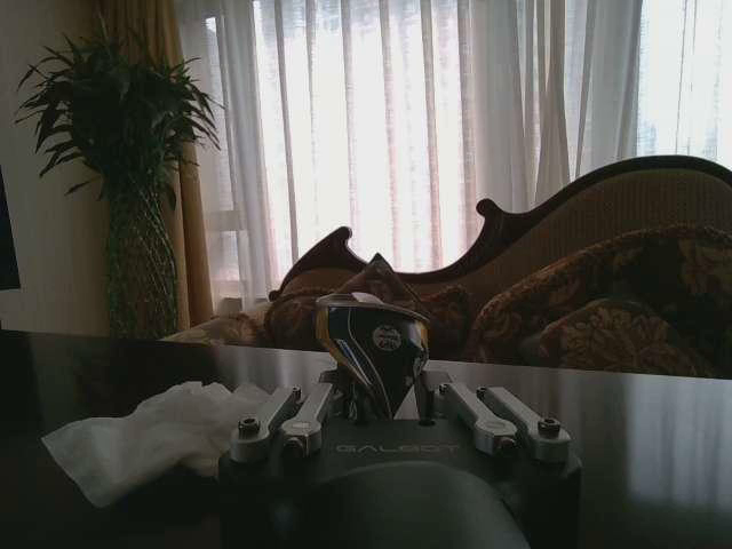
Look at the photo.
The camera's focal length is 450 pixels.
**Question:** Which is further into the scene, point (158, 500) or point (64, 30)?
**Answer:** Point (64, 30).

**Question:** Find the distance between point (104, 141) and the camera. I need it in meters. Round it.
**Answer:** ~1.8 meters.

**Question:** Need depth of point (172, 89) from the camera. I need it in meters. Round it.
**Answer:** ~1.8 meters.

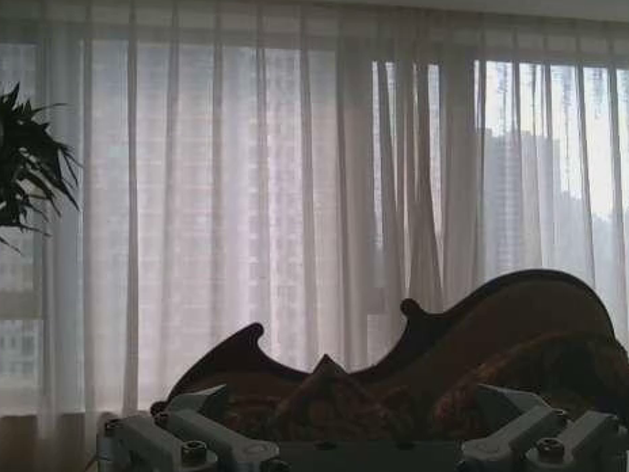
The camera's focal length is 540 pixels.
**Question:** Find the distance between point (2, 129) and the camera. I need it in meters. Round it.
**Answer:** ~1.4 meters.

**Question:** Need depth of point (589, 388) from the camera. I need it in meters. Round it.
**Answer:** ~1.6 meters.

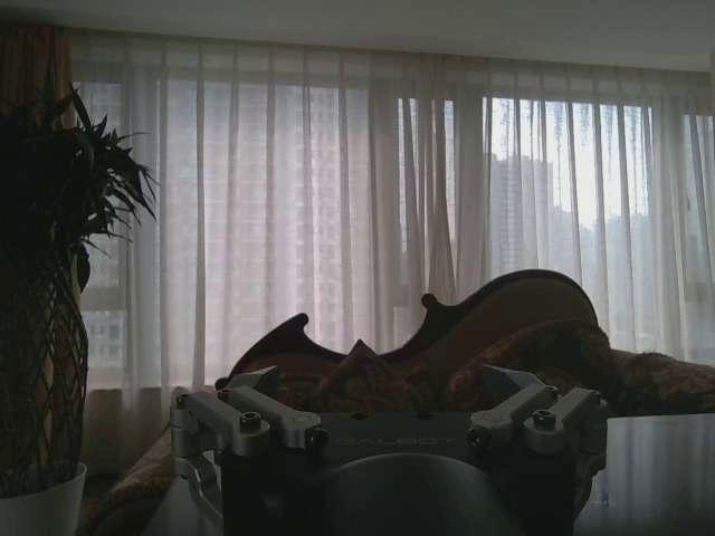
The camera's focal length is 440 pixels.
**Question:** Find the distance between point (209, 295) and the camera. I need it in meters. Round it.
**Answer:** ~2.3 meters.

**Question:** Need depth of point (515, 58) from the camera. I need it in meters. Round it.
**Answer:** ~2.5 meters.

